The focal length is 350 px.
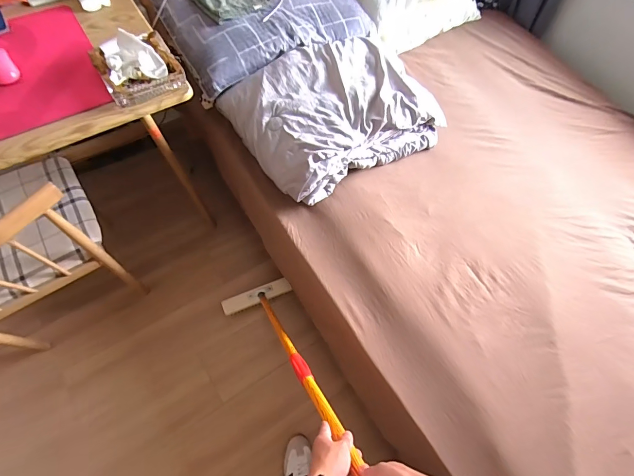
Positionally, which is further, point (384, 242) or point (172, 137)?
point (172, 137)

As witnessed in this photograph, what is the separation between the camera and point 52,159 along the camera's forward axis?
42.41 inches

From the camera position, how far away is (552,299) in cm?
95.4

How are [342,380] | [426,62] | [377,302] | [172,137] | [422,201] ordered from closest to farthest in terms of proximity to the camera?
[377,302], [422,201], [342,380], [426,62], [172,137]

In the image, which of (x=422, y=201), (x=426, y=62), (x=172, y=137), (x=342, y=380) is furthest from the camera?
(x=172, y=137)

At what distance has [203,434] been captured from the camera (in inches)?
45.61

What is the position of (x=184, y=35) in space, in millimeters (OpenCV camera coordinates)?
(-381, -582, 996)

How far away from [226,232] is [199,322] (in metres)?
0.374

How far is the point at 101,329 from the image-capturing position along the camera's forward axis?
1276mm

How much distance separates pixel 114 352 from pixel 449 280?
1185 mm

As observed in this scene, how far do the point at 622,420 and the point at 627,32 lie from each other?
1.408 metres

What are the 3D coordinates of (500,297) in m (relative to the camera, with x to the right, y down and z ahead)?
(0.509, 0.165, 0.962)

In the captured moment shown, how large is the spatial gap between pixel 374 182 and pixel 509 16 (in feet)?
3.464

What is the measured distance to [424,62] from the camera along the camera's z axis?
1.315 meters

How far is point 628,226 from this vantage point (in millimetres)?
1081

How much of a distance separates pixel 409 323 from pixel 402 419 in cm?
23.9

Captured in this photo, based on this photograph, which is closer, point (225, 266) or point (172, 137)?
point (225, 266)

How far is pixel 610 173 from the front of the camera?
1170 millimetres

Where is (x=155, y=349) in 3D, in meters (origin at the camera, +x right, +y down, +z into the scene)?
(-0.611, 0.420, 1.310)

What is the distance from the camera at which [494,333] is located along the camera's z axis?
35.94 inches

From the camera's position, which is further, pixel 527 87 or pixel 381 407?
pixel 527 87

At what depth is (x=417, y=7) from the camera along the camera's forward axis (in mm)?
1243

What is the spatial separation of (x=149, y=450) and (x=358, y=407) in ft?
2.237
